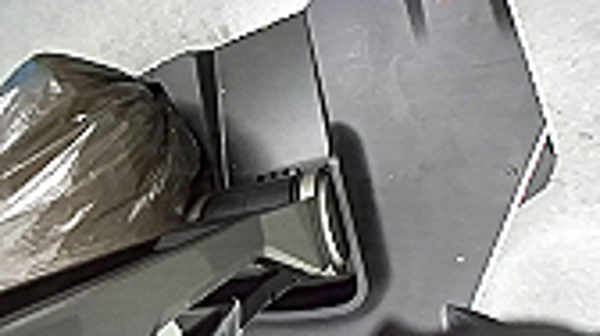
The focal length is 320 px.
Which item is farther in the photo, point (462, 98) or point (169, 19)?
point (169, 19)

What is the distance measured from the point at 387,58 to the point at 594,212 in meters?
0.50

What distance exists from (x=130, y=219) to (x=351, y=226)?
234mm

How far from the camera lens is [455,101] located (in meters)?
0.36

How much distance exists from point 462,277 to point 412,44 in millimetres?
269

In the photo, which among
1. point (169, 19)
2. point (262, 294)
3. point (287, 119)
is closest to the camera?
point (262, 294)

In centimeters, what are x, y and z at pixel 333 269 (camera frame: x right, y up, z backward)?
(3.6, -10.7, -33.9)

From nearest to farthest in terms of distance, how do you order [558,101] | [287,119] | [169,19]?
[287,119] → [558,101] → [169,19]

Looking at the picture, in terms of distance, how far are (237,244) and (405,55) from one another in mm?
294

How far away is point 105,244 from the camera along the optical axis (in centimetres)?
32.0

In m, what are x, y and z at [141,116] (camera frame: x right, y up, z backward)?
(-0.173, 0.057, -0.353)

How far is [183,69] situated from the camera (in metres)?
0.52

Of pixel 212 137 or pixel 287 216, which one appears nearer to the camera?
pixel 287 216

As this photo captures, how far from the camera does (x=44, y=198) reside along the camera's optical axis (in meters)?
0.30

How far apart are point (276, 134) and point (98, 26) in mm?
754

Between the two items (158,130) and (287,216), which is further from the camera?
(158,130)

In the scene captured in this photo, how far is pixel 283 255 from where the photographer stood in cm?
28.5

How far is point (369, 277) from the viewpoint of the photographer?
0.38 meters

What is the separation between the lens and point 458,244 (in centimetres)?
35.1

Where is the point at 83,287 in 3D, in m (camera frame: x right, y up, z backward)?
(-0.096, -0.054, -0.144)

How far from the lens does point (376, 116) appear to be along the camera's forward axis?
38.8 cm

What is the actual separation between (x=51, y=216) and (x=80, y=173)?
47 millimetres

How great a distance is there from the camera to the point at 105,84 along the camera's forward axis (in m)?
0.34
